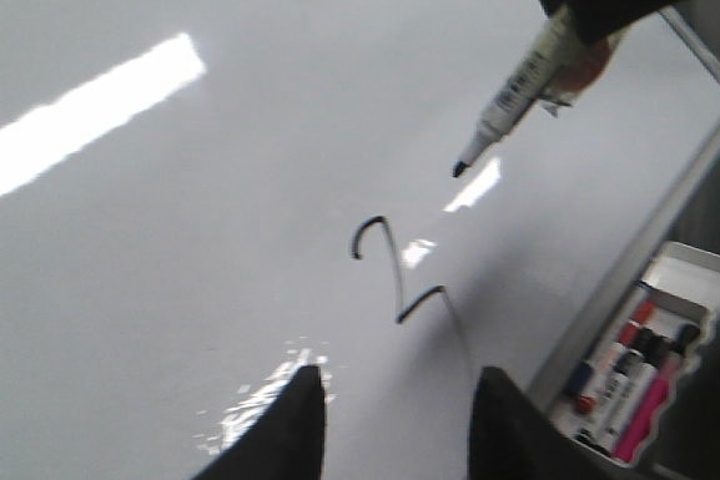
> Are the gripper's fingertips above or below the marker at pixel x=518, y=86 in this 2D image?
below
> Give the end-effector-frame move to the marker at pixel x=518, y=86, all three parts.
right: 4.6 cm, up: 4.4 cm, forward: 13.3 cm
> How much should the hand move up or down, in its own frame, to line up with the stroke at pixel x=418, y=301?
down: 8.9 cm
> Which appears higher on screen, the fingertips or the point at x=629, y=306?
the point at x=629, y=306
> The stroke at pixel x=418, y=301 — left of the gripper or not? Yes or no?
no
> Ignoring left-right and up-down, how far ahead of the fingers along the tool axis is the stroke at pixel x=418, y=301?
roughly 22.4 cm
